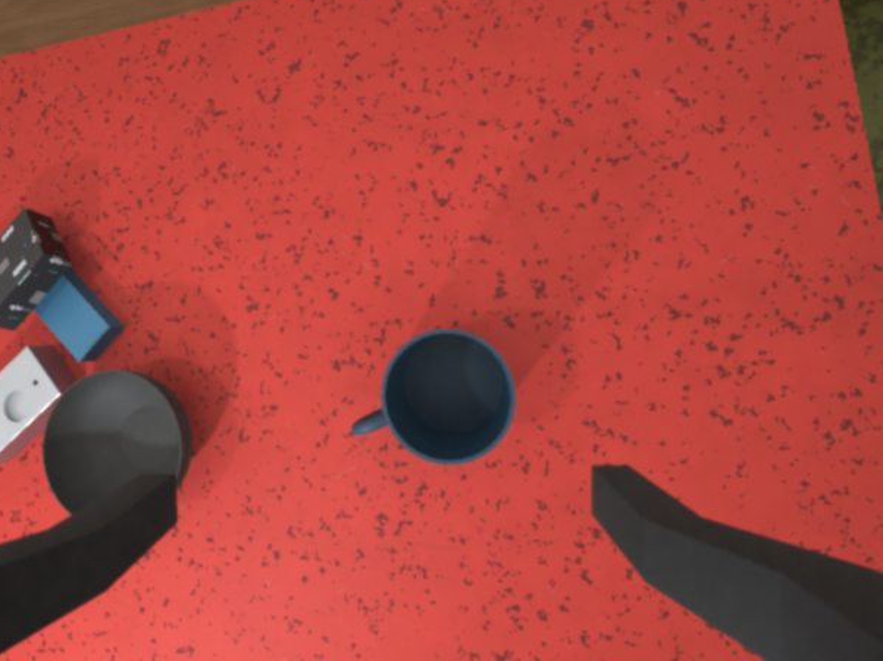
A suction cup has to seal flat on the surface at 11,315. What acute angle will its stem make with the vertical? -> ~71°
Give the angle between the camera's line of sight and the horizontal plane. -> ~85°
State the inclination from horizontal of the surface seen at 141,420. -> ~0°
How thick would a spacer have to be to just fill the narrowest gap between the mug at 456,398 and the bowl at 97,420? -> ~14.9 cm
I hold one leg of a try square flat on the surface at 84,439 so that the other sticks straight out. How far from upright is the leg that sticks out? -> ~42°
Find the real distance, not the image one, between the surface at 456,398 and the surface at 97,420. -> ~33.9 cm
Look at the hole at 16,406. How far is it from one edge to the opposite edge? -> ~2.9 cm
